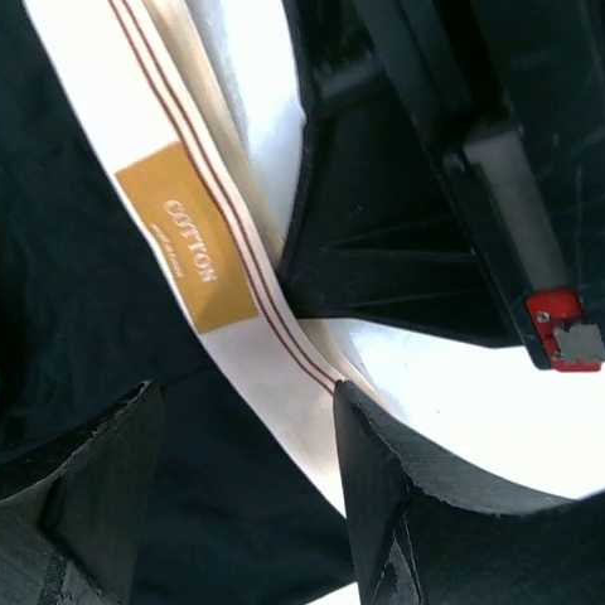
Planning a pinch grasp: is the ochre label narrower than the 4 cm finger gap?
Yes.
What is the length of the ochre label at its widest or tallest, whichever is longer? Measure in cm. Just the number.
5.5
